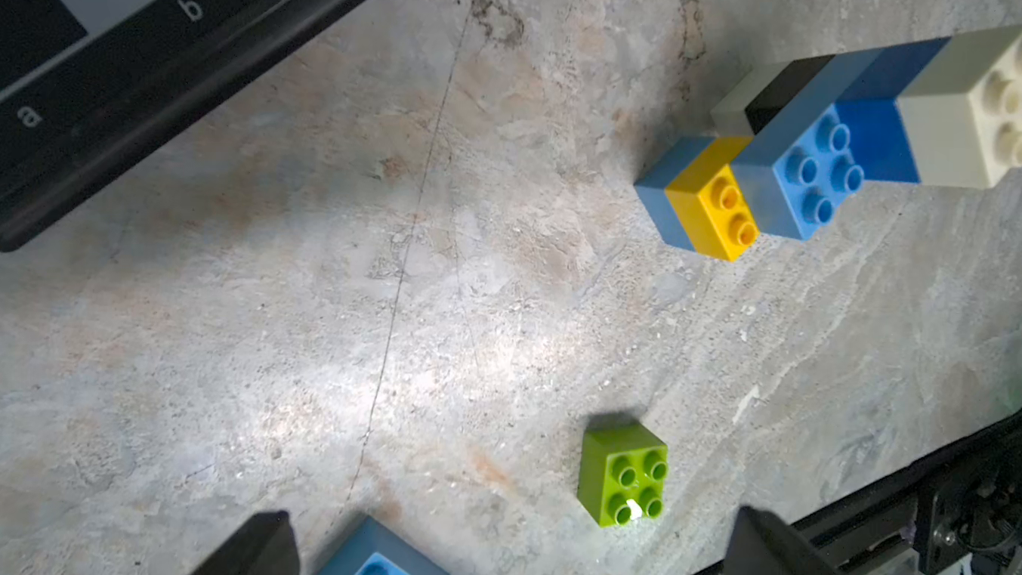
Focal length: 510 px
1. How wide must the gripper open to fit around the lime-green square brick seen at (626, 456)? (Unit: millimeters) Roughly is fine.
approximately 36 millimetres
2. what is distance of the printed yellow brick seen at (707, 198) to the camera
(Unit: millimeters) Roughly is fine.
approximately 183 millimetres
